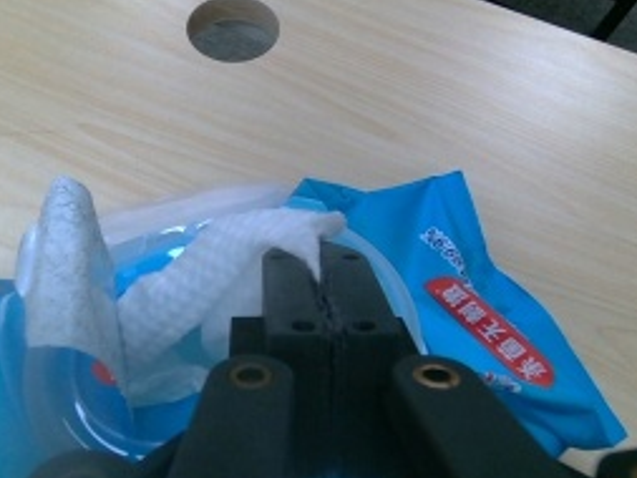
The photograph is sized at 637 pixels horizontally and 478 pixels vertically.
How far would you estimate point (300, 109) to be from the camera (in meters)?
0.28

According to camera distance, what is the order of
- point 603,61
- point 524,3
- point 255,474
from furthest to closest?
point 524,3
point 603,61
point 255,474

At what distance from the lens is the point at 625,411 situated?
0.748 feet

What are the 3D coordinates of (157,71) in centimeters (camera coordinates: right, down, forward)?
(-8.3, -8.6, 27.5)

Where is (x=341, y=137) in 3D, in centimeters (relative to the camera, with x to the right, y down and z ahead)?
(1.0, -4.9, 27.0)

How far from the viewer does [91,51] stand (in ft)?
0.91

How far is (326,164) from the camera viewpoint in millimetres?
262

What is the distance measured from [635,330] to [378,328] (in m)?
0.21

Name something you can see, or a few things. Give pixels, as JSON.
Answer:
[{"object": "white textured wipe", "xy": [225, 275]}]

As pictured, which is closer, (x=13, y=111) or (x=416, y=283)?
(x=416, y=283)

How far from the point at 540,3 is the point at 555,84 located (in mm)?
1154

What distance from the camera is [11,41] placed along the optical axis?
273mm

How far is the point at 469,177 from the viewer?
269mm

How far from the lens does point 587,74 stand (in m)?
0.31

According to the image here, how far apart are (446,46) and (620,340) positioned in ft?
0.56

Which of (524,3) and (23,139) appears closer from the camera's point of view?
(23,139)

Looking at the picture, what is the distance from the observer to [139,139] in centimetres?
25.6

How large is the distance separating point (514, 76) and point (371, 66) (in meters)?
0.08
